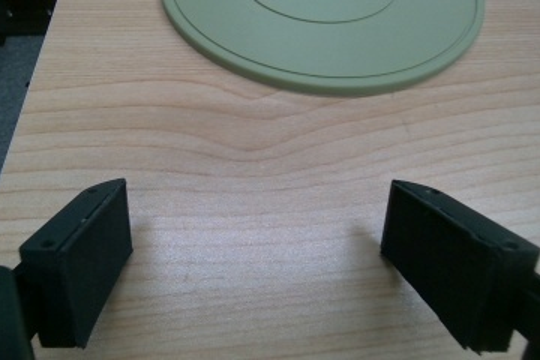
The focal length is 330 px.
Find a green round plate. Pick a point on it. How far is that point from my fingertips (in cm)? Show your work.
Where the fingertips would meet: at (255, 201), depth ≈ 11.4 cm
Green round plate: at (321, 47), depth ≈ 13.8 cm
Ahead = object depth - fingertip depth = 13.8 - 11.4 = 2.4 cm
Right of the fingertips ≈ 3.0 cm
Down from the fingertips ≈ -6.4 cm
Distance = √(ahead² + right² + down²) = √(2.4² + 3.0² + (-6.4)²) = 7.5 cm
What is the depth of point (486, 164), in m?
0.115
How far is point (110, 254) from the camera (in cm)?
7.7
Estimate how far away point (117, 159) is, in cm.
11.5
